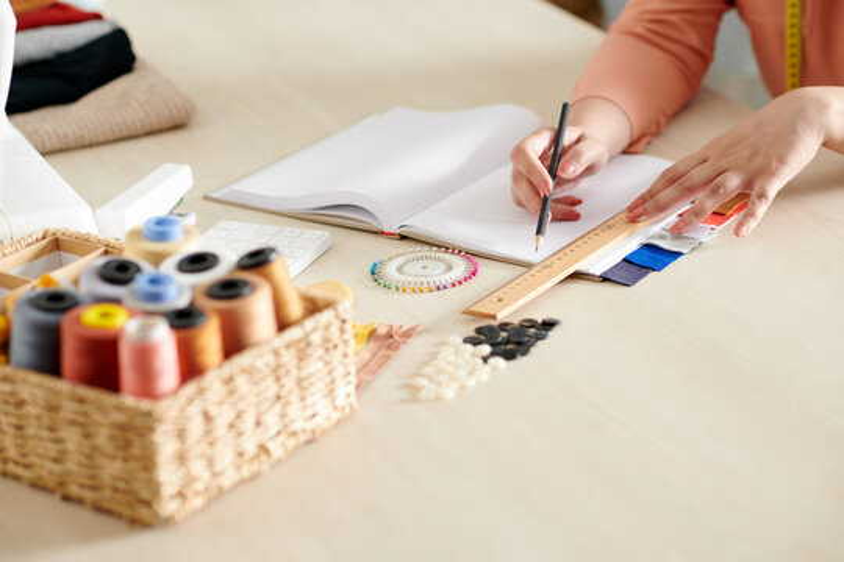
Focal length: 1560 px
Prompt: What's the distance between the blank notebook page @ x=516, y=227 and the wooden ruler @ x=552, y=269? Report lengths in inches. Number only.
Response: 4

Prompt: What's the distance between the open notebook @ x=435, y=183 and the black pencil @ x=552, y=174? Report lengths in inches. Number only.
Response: 5

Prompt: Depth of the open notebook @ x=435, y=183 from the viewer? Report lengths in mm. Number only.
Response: 1584

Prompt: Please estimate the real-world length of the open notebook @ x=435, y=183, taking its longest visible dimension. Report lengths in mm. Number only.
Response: 443

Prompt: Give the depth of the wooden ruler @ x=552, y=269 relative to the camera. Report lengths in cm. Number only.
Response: 144

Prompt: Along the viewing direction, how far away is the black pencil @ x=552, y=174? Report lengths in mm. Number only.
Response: 1541

